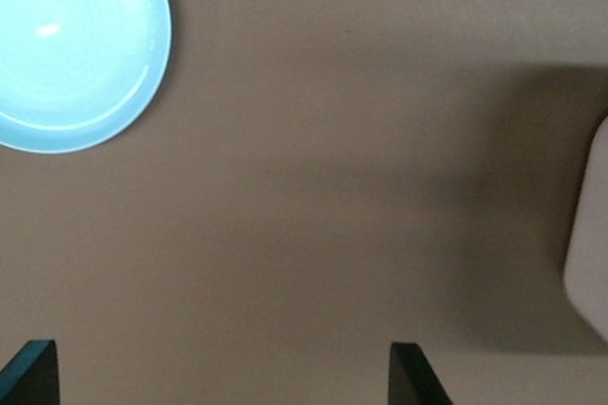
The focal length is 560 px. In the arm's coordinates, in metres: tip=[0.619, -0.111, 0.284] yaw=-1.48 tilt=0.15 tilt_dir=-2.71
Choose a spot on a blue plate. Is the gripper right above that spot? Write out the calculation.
Blue plate: at (38, 18)
Spot straight below the gripper: (227, 159)
Gap right in the picture ~ -0.133 m
Gap up in the picture ~ 0.110 m
Picture right, in the arm's axes = (cos(yaw), sin(yaw)) = (cos(-1.48), sin(-1.48)) = (0.091, -0.996)
Picture up, in the arm's axes = (-sin(yaw), cos(yaw)) = (0.996, 0.091)
Move = gap right * picture right + gap up * picture up = -0.133 * (0.091, -0.996) + 0.110 * (0.996, 0.091) = (0.097, 0.142) m
Goal = tip + move = (0.619, -0.111) + (0.097, 0.142) = (0.716, 0.031) m
Distance to move = sqrt(0.097**2 + 0.142**2) = 0.172 m
Lined up (within 0.02 m)? 0.172 >= 0.02, so no
